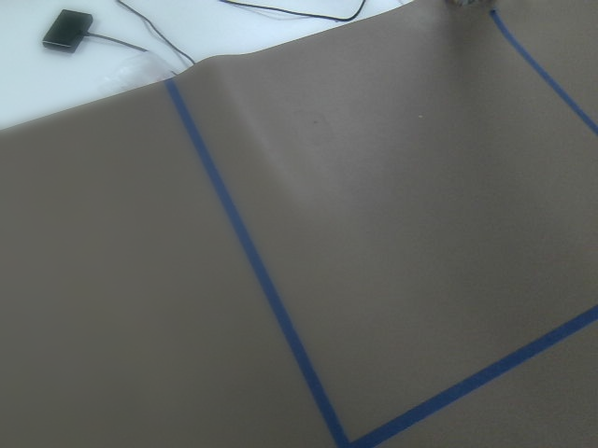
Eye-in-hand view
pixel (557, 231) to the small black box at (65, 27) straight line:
701 millimeters.
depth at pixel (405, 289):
409 millimeters.
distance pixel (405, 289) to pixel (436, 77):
266 millimeters.
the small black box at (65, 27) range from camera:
651 millimeters.
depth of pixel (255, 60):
525 millimeters.
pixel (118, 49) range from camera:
651 millimeters.
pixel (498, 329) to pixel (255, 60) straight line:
387 millimeters.
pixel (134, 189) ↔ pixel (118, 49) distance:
326 millimeters.
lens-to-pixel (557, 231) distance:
447 millimeters.
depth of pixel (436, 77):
531 millimeters.
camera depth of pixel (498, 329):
398 millimeters.
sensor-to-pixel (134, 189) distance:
439 millimeters.
